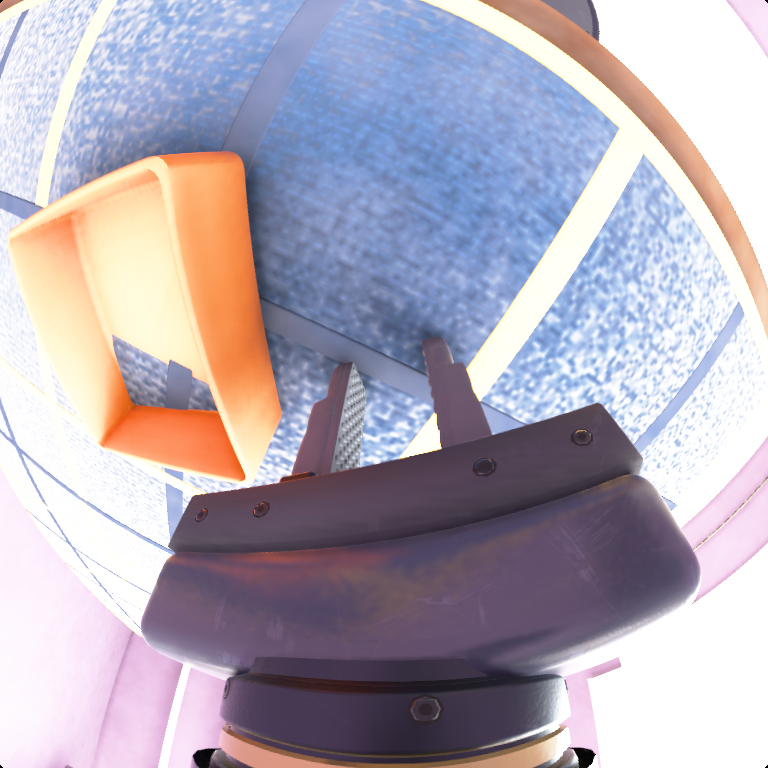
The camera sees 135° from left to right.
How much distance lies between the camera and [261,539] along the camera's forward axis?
0.198ft

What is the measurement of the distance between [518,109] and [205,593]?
0.601ft

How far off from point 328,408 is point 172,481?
189 millimetres

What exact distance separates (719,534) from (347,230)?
10.049ft

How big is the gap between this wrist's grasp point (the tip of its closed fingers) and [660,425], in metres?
0.196

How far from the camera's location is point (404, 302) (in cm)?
13.9

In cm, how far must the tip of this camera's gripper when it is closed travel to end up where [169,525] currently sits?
28.6

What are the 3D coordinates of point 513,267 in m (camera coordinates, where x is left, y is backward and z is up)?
(-0.056, -0.128, 0.051)

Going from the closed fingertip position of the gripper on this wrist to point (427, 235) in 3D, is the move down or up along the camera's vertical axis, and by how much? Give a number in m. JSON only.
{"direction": "up", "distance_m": 0.053}

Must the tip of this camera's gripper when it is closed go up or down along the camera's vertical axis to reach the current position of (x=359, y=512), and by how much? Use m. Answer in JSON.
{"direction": "down", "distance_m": 0.032}

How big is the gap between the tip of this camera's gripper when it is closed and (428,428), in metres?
0.042

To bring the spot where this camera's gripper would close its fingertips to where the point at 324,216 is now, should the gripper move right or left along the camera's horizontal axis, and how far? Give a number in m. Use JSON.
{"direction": "left", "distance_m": 0.029}

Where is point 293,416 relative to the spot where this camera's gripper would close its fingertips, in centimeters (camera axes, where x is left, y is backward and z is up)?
(5.4, -1.9, -2.5)

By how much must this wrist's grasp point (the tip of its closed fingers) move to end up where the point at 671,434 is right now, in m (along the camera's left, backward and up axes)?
(-0.213, -0.021, -0.046)

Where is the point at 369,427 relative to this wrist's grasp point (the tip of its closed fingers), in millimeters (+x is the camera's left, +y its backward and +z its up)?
(12, -21, -31)

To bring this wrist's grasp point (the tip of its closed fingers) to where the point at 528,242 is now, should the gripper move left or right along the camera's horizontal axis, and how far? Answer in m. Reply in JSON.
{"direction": "right", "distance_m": 0.058}

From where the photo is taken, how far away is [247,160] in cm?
10.6

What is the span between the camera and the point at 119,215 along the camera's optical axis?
0.106 meters

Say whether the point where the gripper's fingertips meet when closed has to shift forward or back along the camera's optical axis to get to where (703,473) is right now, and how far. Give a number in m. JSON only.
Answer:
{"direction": "forward", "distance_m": 0.048}

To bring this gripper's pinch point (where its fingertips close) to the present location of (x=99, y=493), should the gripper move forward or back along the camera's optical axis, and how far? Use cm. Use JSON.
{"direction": "forward", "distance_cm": 9.3}
